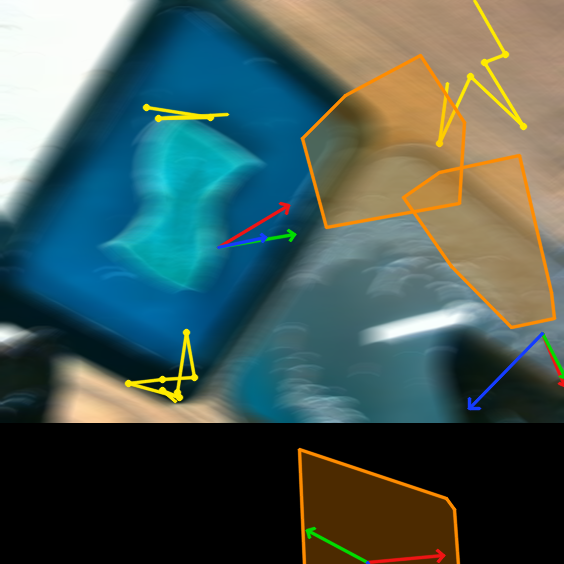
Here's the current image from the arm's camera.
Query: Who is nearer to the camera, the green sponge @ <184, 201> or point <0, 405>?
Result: Point <0, 405> is closest.
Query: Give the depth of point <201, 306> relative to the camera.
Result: Maybe 316 mm.
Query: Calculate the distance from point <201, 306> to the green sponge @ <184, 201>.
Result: 98 mm
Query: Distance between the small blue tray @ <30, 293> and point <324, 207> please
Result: It's about 239 mm.
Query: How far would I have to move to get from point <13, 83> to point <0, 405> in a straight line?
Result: They're about 262 mm apart.
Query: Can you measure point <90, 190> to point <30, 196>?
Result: 41 mm or so.
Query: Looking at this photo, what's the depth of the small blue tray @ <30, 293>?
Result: It's roughly 278 mm from the lens.
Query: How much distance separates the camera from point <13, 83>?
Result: I'd say 254 mm.
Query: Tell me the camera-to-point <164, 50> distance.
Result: 277 mm from the camera.
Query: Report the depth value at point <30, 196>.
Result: Close to 251 mm.
